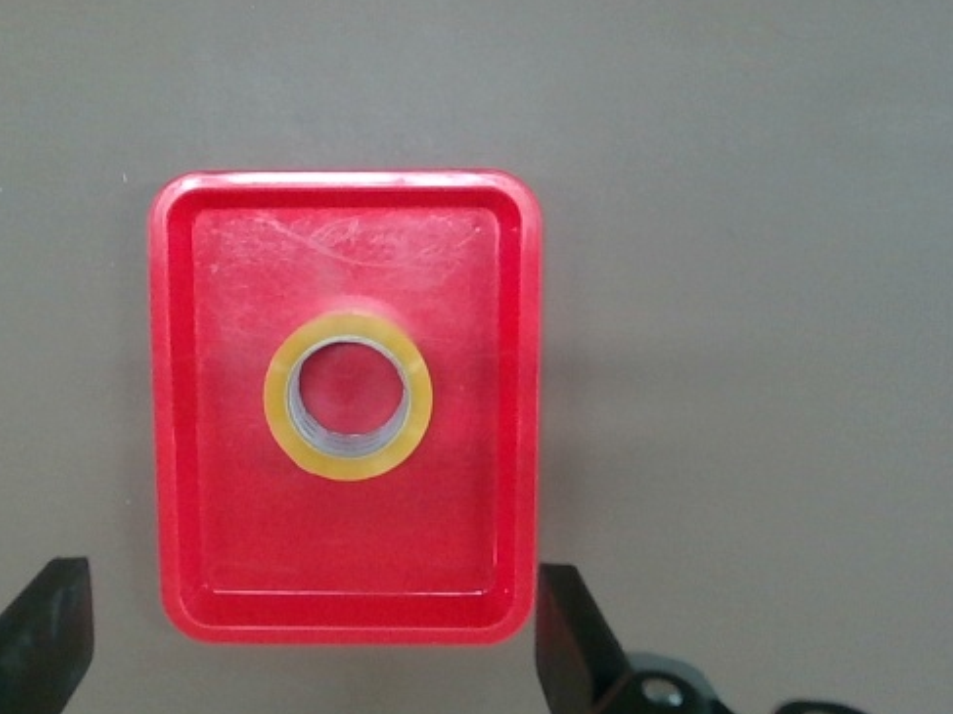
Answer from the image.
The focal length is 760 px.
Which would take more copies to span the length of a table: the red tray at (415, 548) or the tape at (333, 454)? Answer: The tape.
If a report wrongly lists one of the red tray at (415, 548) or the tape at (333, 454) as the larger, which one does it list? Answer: The tape.
